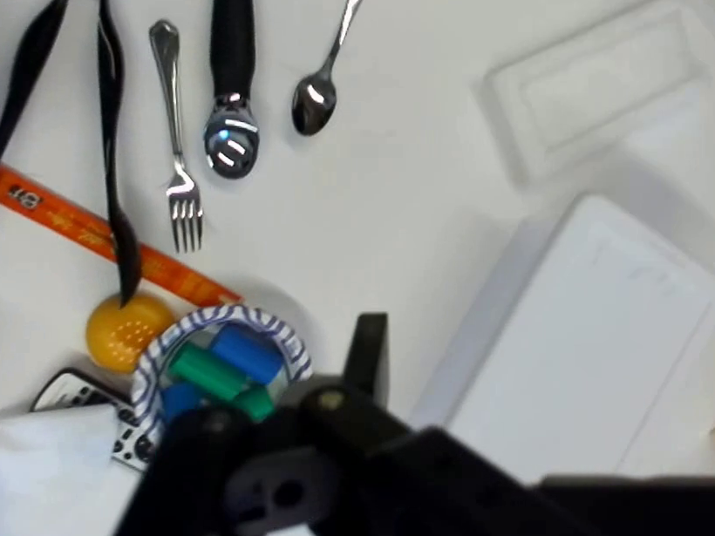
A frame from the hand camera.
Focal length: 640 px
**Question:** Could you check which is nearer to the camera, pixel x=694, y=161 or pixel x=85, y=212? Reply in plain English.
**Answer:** The nearer one is pixel x=85, y=212.

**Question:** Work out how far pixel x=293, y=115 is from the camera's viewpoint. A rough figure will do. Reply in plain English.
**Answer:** I'd say 574 millimeters.

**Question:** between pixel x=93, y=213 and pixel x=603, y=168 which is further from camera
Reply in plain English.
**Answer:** Pixel x=603, y=168 is more distant.

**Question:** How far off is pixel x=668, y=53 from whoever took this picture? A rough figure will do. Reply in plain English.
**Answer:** It's about 640 millimeters away.

